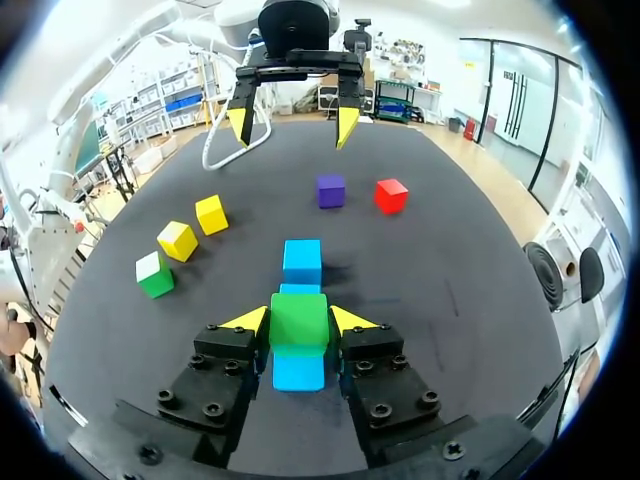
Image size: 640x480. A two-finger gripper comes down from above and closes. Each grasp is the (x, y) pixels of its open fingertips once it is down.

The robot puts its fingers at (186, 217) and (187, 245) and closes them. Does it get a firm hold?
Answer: No

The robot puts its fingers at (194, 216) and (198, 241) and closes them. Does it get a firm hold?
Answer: No

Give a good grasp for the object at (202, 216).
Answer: [[194, 227], [233, 212]]

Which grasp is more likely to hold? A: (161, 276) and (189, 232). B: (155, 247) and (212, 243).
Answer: B

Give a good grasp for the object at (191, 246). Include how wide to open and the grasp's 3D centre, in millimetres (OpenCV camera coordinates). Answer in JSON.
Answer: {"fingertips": [[158, 253], [206, 239]], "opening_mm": 65, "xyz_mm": [-141, 16, 208]}

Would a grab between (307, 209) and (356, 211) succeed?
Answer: No

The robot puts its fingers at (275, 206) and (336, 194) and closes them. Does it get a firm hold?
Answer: No

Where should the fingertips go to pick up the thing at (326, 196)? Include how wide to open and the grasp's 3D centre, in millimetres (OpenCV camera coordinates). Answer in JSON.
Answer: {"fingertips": [[299, 201], [358, 192]], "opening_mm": 78, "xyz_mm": [29, -45, 261]}

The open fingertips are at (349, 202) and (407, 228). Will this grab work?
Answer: No

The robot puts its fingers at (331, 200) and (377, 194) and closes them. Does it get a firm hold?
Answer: No

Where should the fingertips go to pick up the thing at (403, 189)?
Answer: [[365, 205], [408, 195]]

